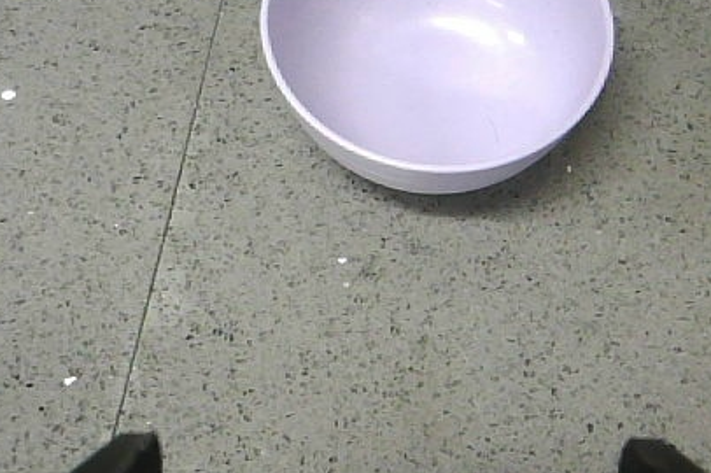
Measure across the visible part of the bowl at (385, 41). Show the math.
Actual span ≈ 13.1 cm
Edges: (263, 41), (612, 41)
Span in pixels = 612 − 263 = 349 px
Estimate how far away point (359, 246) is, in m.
0.35
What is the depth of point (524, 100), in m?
0.36
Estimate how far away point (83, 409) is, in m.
0.32
